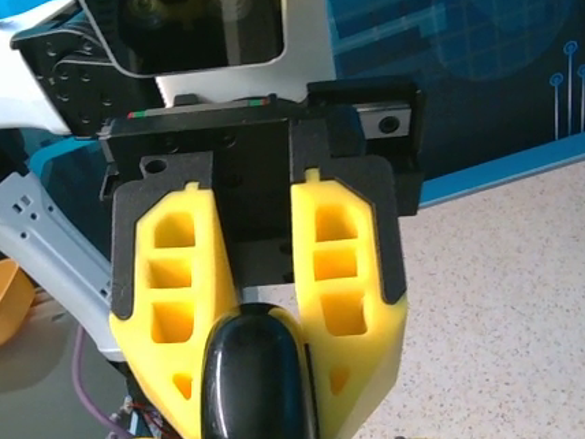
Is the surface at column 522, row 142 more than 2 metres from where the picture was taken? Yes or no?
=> No.
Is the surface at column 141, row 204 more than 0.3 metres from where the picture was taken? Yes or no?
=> No.
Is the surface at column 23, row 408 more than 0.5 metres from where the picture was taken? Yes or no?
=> Yes.
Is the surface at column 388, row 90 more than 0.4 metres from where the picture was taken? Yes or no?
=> No.
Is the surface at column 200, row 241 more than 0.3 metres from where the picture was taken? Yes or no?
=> No.
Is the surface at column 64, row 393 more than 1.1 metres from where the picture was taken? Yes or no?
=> No.
